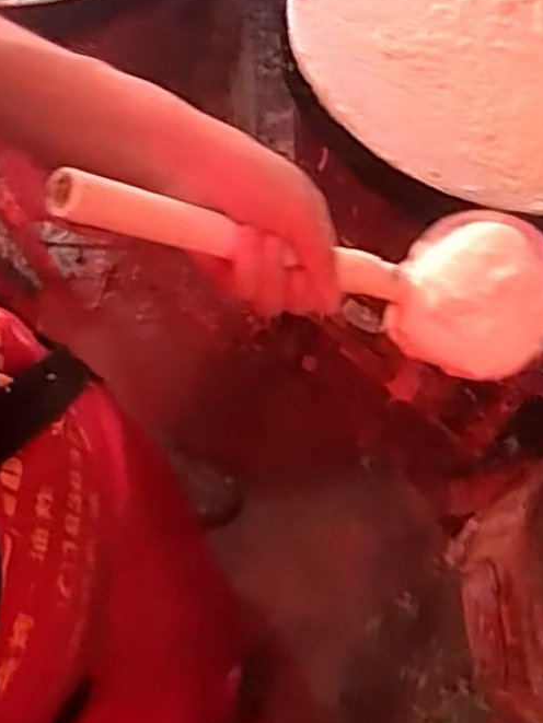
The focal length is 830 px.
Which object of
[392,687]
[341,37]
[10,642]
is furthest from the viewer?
[392,687]

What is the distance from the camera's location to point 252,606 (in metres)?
1.28

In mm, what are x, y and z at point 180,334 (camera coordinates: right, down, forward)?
(-156, -52, 1430)

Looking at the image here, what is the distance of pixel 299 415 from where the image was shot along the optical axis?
138.2cm

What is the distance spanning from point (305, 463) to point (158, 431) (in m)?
0.24

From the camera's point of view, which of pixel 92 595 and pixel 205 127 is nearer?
pixel 205 127

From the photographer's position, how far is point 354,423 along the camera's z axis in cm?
137.5

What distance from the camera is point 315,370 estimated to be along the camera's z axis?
1390mm

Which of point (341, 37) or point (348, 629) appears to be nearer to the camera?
point (341, 37)

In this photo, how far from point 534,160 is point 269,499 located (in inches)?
33.73

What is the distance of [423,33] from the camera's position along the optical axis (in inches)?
24.22

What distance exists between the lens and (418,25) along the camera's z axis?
2.025 feet

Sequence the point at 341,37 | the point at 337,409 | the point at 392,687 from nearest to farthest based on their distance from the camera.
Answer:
the point at 341,37, the point at 392,687, the point at 337,409

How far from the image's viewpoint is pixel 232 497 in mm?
1341

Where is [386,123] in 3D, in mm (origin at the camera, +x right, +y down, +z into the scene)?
(85, -178, 599)

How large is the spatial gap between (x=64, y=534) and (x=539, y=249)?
0.33 metres

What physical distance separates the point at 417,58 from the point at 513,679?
56.0cm

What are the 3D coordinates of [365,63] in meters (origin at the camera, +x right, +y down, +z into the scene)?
(0.071, -0.228, 0.610)

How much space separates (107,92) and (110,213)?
0.07 m

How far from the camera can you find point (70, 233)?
1.32 m

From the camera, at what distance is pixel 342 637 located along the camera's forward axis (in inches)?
50.11

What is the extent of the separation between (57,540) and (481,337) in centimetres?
26.2
